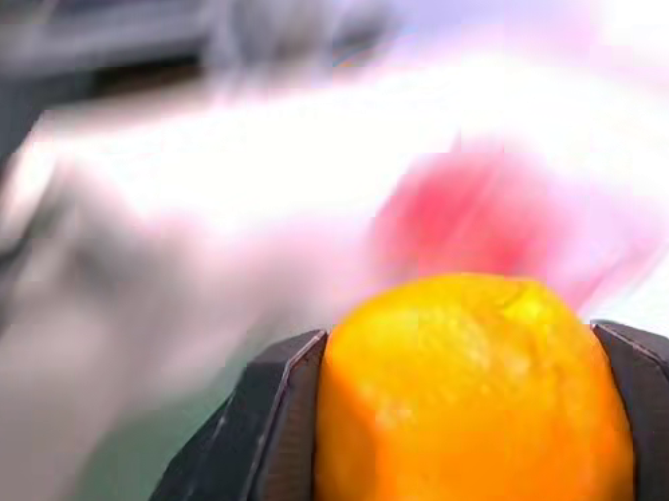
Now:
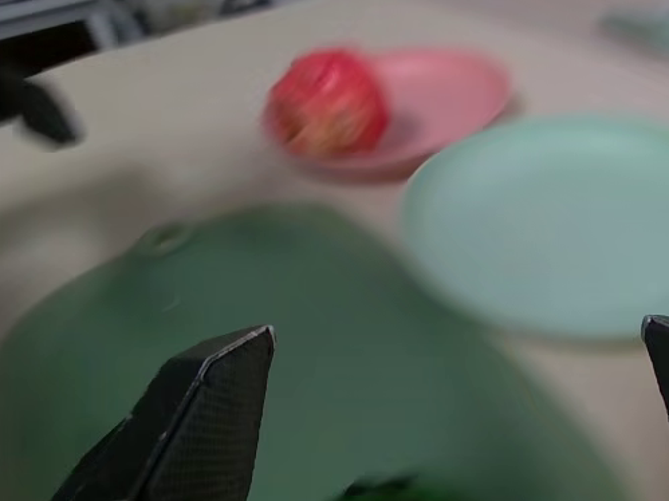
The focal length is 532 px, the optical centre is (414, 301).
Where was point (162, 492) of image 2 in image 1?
on the gripper
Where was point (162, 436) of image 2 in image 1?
on the gripper
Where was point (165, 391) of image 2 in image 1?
on the gripper
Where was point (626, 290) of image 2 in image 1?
out of view
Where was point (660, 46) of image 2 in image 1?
out of view
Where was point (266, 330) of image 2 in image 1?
on the gripper
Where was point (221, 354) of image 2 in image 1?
on the gripper
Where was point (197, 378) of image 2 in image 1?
on the gripper
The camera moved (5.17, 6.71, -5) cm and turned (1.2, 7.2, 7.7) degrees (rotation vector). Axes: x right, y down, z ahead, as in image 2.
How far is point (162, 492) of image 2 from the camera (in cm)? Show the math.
Same point in image 1: it moves with the camera, so can't triangulate
Estimated depth: about 5.8 cm
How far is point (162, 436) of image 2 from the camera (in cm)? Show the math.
Same point in image 1: it moves with the camera, so can't triangulate
Estimated depth: about 6.0 cm
